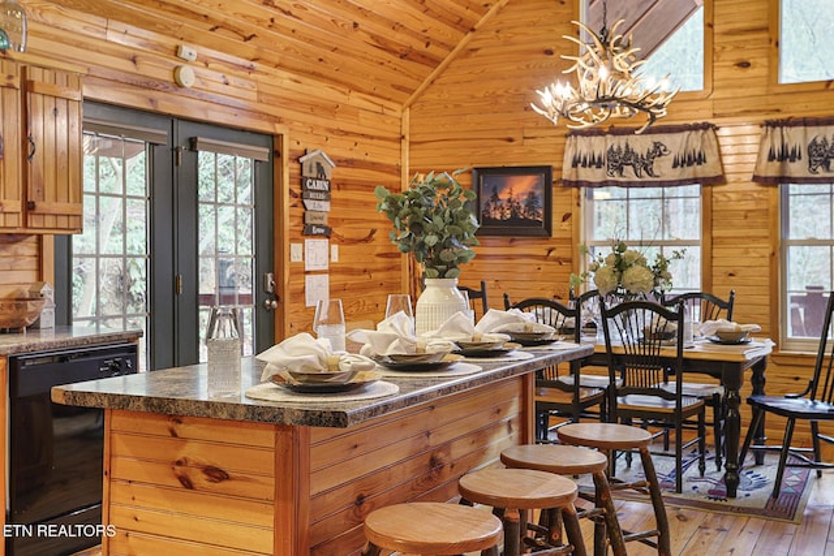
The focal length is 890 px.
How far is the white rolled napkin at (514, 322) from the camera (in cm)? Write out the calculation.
Edge pixels: (475, 327), (553, 328)
Physical span ≈ 27.5 cm
Apparent span = √((553 - 475)² + (328 - 327)²) = 78 px
Distance = focal length · physical span / apparent span = 890 · 27.5 / 78 = 313.8 cm
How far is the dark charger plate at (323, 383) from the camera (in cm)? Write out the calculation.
Edge pixels: (270, 382), (378, 378)
Physical span ≈ 24.8 cm
Apparent span = √((378 - 270)² + (382 - 378)²) = 108 px
Distance = focal length · physical span / apparent span = 890 · 24.8 / 108 = 204.4 cm
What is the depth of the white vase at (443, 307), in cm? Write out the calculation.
Edge pixels: (431, 278), (431, 333)
Physical span ≈ 18.8 cm
Apparent span = 333 - 278 = 55 px
Distance = focal length · physical span / apparent span = 890 · 18.8 / 55 = 304.2 cm
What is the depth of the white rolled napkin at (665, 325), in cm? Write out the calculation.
Edge pixels: (651, 325), (677, 326)
Physical span ≈ 14.3 cm
Apparent span = √((677 - 651)² + (326 - 325)²) = 26 px
Distance = focal length · physical span / apparent span = 890 · 14.3 / 26 = 489.5 cm
